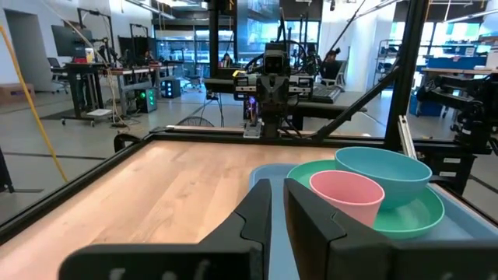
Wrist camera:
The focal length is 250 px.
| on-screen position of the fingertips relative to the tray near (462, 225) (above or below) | Above. |
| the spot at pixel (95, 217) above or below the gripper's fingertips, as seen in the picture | Below. |
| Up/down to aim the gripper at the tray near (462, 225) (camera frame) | Down. |
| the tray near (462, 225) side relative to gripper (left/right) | Right. |
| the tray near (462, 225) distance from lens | 0.38 m. |
